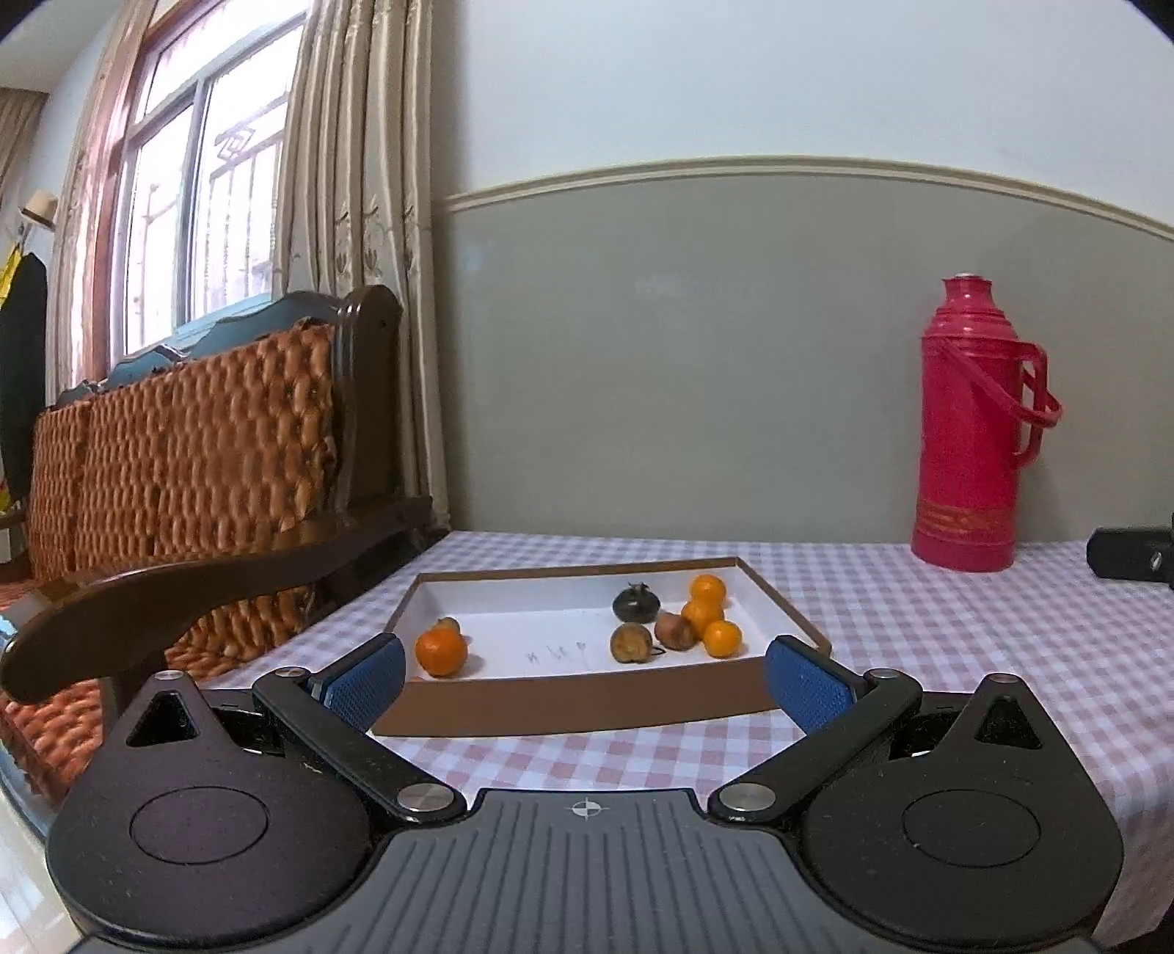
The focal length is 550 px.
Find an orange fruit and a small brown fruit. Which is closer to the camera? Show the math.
Orange fruit: pixel (442, 650), depth ≈ 40.2 cm
Small brown fruit: pixel (674, 630), depth ≈ 44.4 cm
Depths: 40.2 < 44.4
Closer: orange fruit
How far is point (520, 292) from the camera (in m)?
0.79
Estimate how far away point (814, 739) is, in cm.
7.3
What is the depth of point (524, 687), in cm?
33.0
